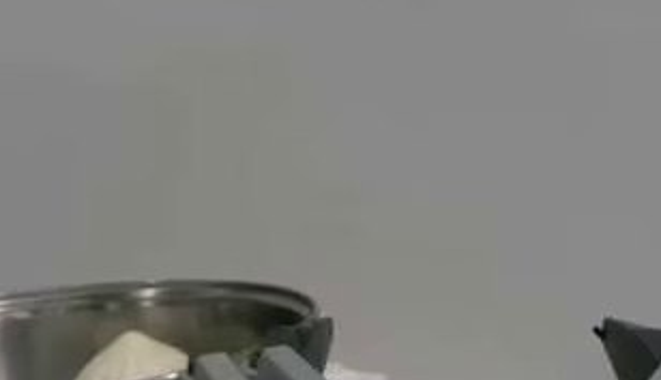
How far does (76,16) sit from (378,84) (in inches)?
13.18

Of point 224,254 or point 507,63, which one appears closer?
point 507,63

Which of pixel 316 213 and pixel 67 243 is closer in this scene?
pixel 316 213

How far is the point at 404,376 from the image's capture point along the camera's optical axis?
2.188 ft

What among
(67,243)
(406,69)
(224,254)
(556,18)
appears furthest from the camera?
(67,243)

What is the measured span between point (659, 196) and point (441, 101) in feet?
0.70

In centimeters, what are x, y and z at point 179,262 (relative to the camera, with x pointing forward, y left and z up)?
(74.0, 14.8, -7.3)

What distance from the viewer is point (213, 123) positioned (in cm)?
71.9

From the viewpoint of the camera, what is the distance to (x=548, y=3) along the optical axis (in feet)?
1.97

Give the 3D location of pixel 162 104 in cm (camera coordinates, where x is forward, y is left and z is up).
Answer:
(73.7, 16.6, 8.7)

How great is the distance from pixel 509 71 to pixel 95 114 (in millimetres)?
428

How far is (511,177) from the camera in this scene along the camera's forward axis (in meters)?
0.62

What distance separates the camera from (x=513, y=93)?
61.5 cm

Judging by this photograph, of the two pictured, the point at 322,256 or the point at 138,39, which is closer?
the point at 322,256

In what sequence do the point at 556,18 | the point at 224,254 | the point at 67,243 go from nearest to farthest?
the point at 556,18, the point at 224,254, the point at 67,243

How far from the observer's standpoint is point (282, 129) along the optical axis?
69.4cm

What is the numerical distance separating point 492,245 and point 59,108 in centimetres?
47.3

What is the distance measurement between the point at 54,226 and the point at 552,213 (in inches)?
20.31

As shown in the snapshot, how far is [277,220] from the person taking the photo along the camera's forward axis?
70.0 cm

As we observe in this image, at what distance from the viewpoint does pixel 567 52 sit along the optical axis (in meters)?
0.60

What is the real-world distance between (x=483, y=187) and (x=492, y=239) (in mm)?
48

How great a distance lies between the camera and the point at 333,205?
2.231ft

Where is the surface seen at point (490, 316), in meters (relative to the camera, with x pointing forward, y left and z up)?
(0.635, -0.148, -0.116)
